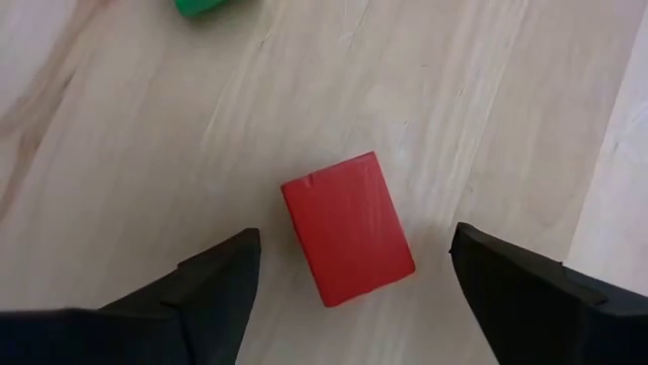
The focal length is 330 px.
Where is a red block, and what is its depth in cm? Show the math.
Pixel: (347, 227)
Endpoints: (326, 167), (371, 291)
Apparent span = √((371 − 326)² + (291 − 167)²) = 132 px
Real span ≈ 3.7 cm
Distance from the camera = focal length × real span ÷ apparent span = 330 × 3.7 ÷ 132 = 9.2 cm
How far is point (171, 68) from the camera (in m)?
0.11
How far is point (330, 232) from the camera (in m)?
0.09
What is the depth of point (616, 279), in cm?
12.5
